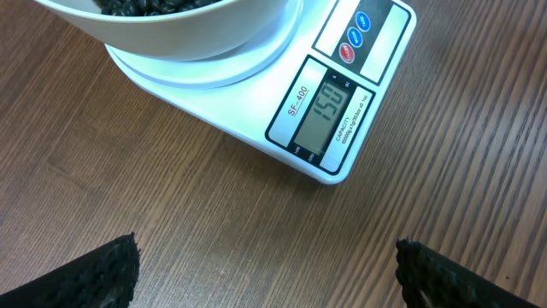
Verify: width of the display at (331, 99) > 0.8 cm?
yes

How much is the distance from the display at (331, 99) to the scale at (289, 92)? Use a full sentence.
The direct distance between the display at (331, 99) and the scale at (289, 92) works out to 2.9 cm.

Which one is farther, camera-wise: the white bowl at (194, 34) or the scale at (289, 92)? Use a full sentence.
Between the white bowl at (194, 34) and the scale at (289, 92), the greater distance from the camera belongs to the scale.

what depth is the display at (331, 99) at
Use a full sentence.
As far as I can tell, the display at (331, 99) is 19.1 cm from the camera.

